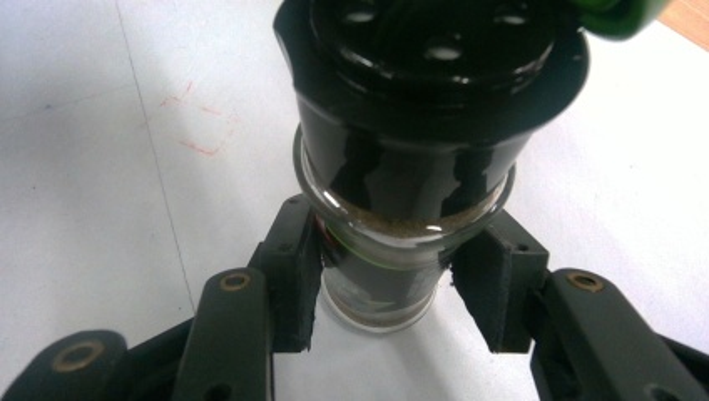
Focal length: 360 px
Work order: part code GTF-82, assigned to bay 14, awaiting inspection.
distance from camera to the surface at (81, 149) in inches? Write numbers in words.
six inches
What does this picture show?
A black two-jawed gripper is positioned around a glass spice jar with a black top, standing on a white surface with faint lines and red marks.
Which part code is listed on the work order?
The part code listed is GTF-82.
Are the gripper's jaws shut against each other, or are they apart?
Apart, around a jar
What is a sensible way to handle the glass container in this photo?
Grip gently and keep it upright
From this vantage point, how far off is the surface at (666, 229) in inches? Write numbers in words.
six inches
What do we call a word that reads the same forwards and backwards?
A palindrome
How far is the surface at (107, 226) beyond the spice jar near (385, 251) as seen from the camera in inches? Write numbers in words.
three inches
